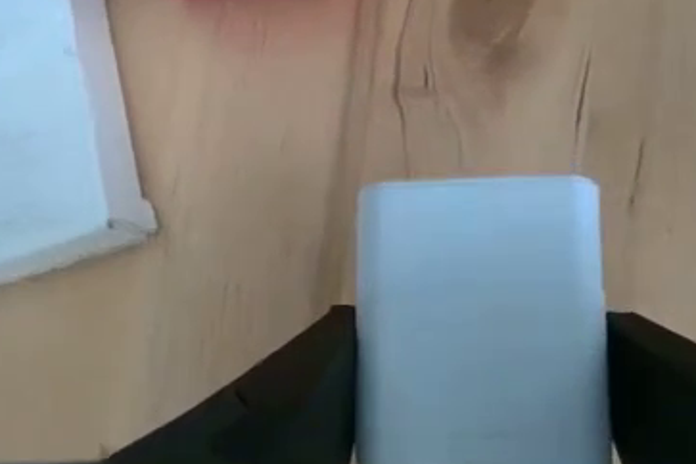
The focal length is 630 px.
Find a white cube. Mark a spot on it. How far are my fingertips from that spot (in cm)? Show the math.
Where the fingertips would meet: pixel (487, 329), depth ≈ 10.9 cm
White cube: pixel (478, 321), depth ≈ 9.2 cm
Forward = object depth − fingertip depth = 9.2 − 10.9 = -1.7 cm
Right of the fingertips ≈ -0.3 cm
Down from the fingertips ≈ -0.4 cm
Straight-line distance = √(forward² + right² + down²) = √((-1.7)² + (-0.3)² + (-0.4)²) = 1.8 cm
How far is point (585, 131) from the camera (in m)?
0.122
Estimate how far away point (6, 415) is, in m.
0.123
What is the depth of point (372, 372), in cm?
9.3
